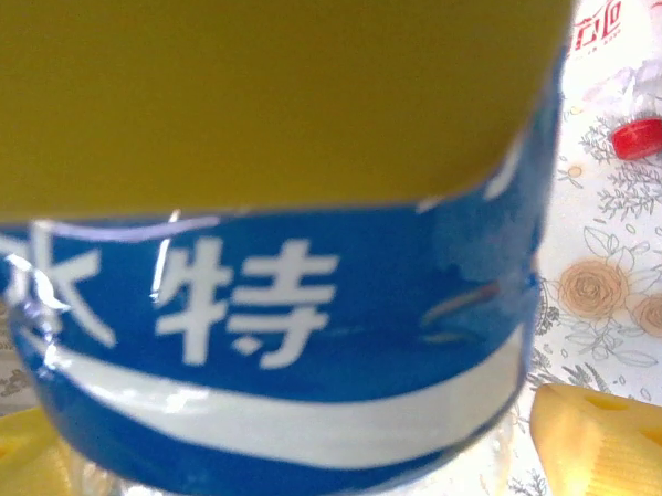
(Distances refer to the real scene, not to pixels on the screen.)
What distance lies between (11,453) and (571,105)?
1.254ft

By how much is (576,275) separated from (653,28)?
0.539 ft

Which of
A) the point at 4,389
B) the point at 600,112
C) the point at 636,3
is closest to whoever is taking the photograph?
the point at 636,3

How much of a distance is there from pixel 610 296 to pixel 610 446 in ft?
0.833

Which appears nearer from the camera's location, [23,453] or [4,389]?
[23,453]

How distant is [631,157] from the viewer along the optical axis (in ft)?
0.940

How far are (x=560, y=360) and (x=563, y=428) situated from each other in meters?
0.239

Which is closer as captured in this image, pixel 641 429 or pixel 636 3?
pixel 641 429

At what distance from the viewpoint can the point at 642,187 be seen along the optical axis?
0.289 m

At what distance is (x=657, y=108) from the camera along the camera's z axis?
11.02 inches

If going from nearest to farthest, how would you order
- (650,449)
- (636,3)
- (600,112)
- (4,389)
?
(650,449) < (636,3) < (600,112) < (4,389)

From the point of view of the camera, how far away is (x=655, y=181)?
0.285m

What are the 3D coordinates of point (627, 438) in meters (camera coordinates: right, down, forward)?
(0.046, 0.029, 0.067)

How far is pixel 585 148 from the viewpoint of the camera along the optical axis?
31.9 centimetres

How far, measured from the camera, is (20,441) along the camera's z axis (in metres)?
0.072

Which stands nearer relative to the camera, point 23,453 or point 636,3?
point 23,453

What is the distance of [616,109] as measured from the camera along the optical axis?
30.0 cm

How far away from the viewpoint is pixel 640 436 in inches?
2.67

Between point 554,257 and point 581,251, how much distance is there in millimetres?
18

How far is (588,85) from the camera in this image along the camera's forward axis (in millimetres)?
303

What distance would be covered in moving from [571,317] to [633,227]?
72 millimetres

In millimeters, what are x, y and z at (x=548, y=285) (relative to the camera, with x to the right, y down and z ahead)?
(156, 27, 309)

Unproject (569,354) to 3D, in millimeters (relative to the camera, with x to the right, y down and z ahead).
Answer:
(160, 71, 289)
